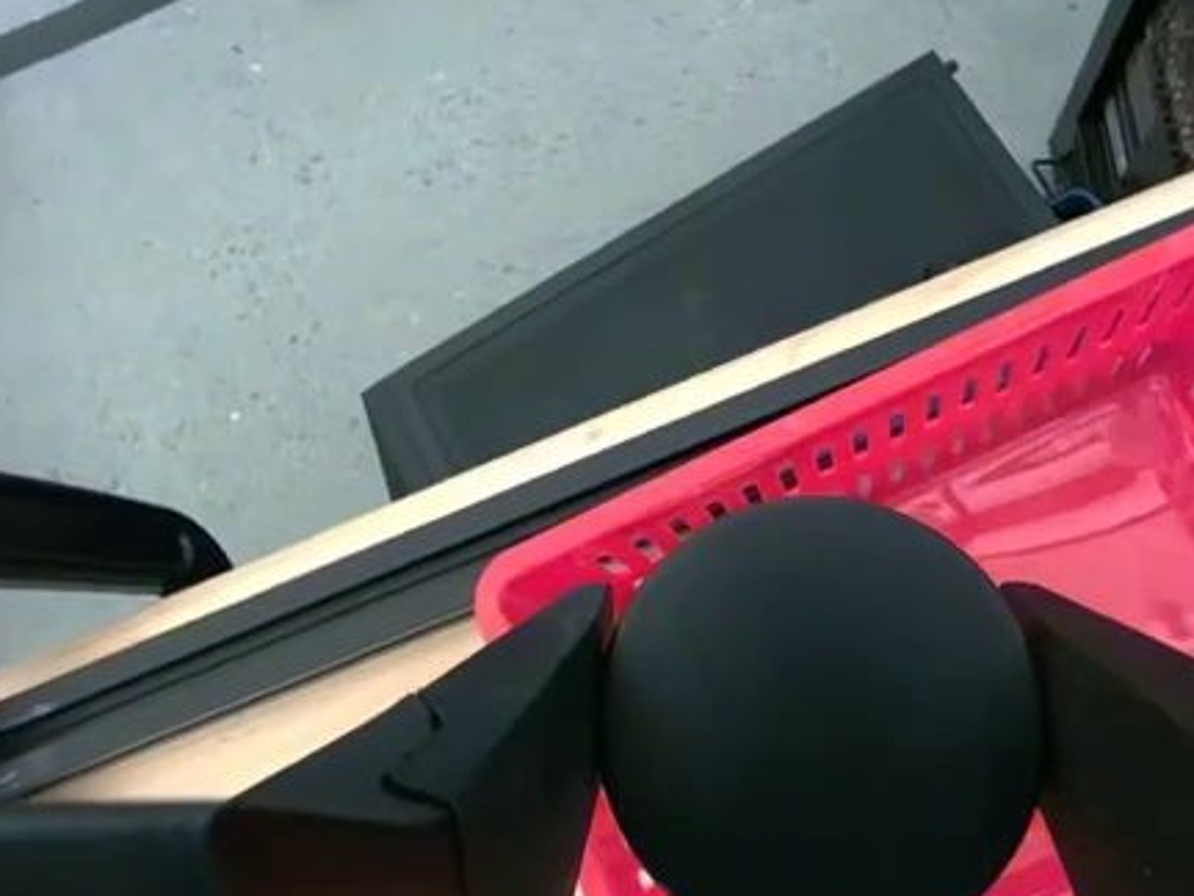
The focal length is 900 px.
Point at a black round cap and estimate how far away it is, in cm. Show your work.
Pixel: (819, 698)
Edge pixels: (603, 721), (1037, 721)
Apparent span = 1037 − 603 = 434 px
Actual span ≈ 4.3 cm
Depth = focal length × actual span ÷ apparent span = 900 × 4.3 ÷ 434 = 8.9 cm
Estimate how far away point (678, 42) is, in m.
1.139
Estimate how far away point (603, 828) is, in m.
0.134
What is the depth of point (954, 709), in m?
0.087
